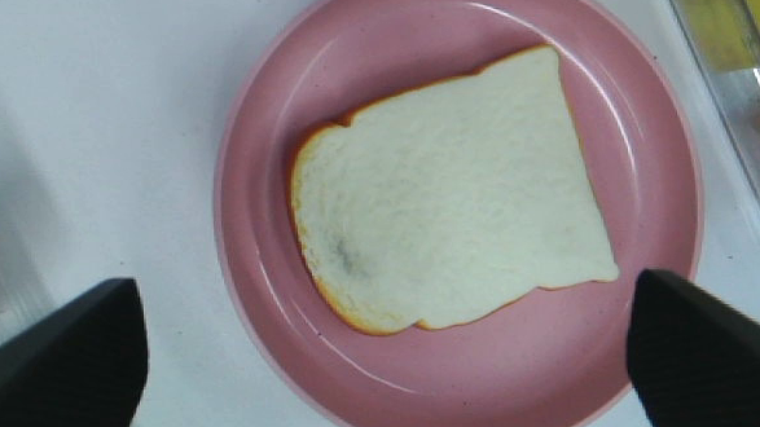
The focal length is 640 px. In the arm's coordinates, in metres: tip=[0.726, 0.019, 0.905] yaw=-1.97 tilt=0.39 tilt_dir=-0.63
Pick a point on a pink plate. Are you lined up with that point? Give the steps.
Pink plate: at (497, 386)
Spot straight below the gripper: (346, 230)
Error right in the picture ≈ 0.071 m
Error up in the picture ≈ -0.073 m
Picture right, in the arm's axes = (cos(yaw), sin(yaw)) = (cos(-1.97), sin(-1.97)) = (-0.389, -0.921)
Picture up, in the arm's axes = (-sin(yaw), cos(yaw)) = (0.921, -0.389)
Move = error right · picture right + error up · picture up = 0.071 · (-0.389, -0.921) + (-0.073) · (0.921, -0.389) = (-0.095, -0.037) m
New position = tip + move = (0.726, 0.019) + (-0.095, -0.037) = (0.631, -0.018) m
Distance to move = √((-0.095)² + (-0.037)²) = 0.102 m
Lined up (within 0.02 m)? 0.102 ≥ 0.02, so no
